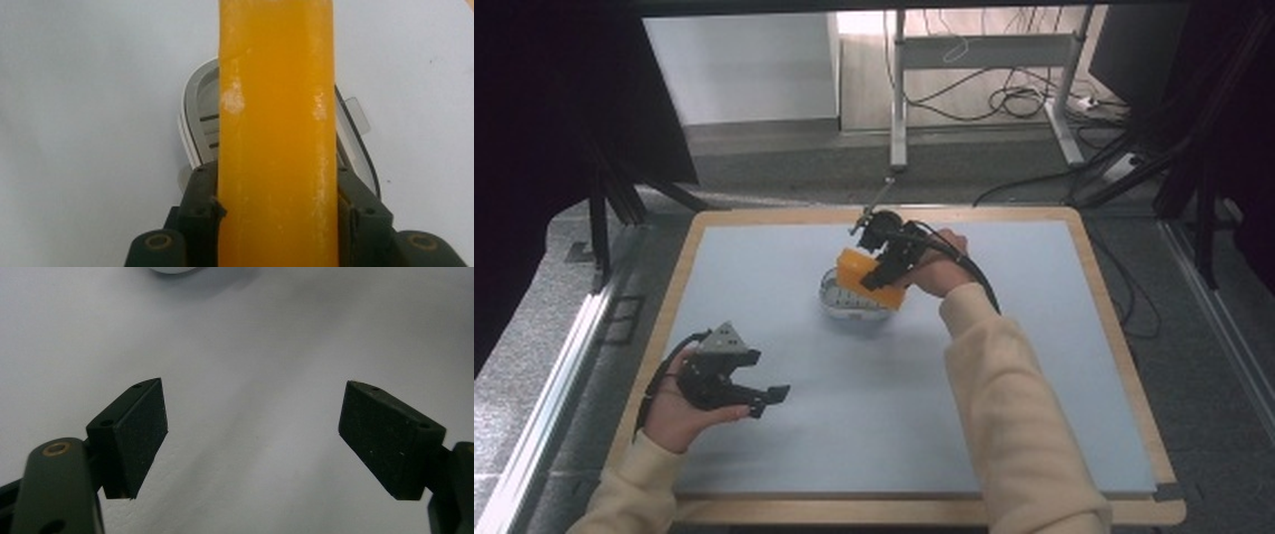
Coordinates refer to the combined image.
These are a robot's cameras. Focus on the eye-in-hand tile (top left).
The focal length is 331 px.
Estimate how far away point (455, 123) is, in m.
0.239
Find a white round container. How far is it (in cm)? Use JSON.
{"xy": [196, 117], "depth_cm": 17.3}
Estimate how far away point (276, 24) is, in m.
0.085
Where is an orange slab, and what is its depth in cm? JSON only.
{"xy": [274, 176], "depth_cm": 8.3}
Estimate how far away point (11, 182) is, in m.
0.215
